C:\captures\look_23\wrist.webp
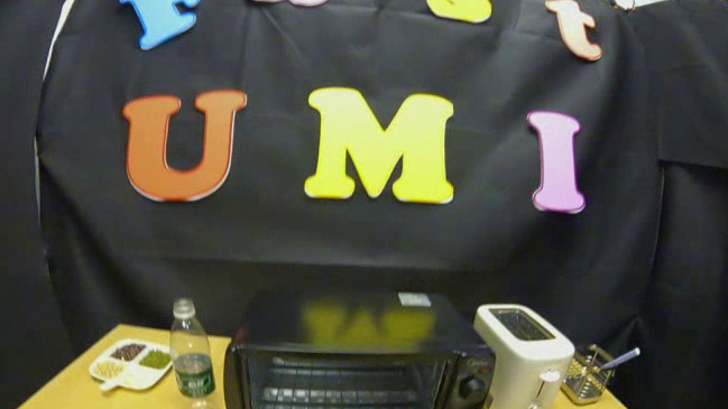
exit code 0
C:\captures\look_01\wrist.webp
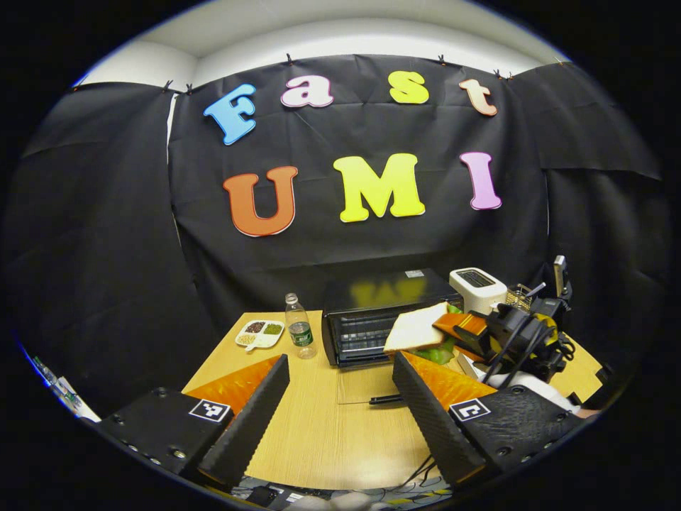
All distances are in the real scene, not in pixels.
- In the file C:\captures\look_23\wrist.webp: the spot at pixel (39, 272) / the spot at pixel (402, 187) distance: 939 mm
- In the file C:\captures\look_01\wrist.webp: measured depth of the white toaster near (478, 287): 560 mm
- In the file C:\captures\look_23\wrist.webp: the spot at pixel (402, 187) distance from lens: 832 mm
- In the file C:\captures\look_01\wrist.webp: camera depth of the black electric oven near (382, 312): 468 mm
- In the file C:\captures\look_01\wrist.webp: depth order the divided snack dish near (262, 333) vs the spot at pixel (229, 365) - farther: the divided snack dish near (262, 333)
